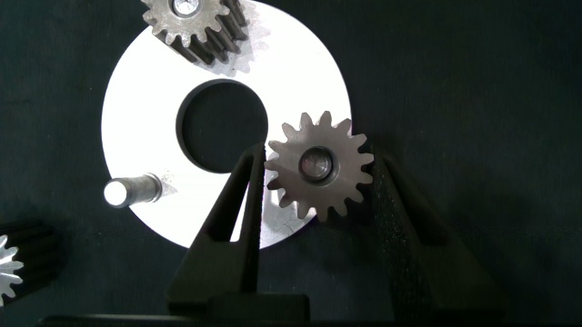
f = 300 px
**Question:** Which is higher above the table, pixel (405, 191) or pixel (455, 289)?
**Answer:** pixel (455, 289)

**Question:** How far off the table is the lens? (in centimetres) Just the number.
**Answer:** 16.2

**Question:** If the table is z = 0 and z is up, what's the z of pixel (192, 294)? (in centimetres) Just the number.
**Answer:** 9.7

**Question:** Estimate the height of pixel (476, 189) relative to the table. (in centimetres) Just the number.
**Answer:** 0.0

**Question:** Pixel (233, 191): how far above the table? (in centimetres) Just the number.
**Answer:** 6.9

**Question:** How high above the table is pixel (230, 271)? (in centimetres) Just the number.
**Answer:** 9.3

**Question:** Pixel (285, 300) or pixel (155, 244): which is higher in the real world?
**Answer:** pixel (285, 300)

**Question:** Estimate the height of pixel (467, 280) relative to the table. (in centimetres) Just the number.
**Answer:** 9.1

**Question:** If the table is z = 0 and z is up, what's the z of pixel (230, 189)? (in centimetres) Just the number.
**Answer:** 6.9

